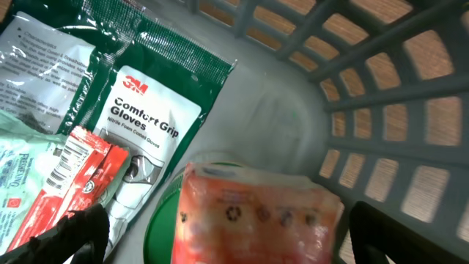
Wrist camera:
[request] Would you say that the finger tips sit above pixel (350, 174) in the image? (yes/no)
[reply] no
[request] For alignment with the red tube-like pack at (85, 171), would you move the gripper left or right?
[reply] left
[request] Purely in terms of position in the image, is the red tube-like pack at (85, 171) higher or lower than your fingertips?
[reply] higher
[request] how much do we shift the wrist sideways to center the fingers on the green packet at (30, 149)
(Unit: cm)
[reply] 11.8 left
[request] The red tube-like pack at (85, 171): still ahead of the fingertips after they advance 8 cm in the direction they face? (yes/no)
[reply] no
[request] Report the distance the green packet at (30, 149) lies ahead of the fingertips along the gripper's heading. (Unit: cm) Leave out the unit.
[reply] 4.7
